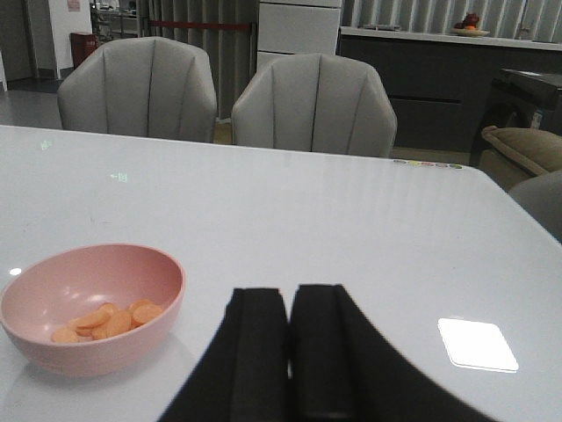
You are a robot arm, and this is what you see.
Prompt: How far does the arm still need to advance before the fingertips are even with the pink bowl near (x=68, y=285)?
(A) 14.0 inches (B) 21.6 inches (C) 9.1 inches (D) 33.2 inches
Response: (C) 9.1 inches

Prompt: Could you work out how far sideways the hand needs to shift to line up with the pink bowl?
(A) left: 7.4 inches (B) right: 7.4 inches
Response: (A) left: 7.4 inches

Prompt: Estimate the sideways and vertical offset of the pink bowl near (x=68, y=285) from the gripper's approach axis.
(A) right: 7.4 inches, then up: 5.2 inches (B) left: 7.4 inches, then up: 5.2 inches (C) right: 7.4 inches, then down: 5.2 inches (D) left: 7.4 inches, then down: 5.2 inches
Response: (D) left: 7.4 inches, then down: 5.2 inches

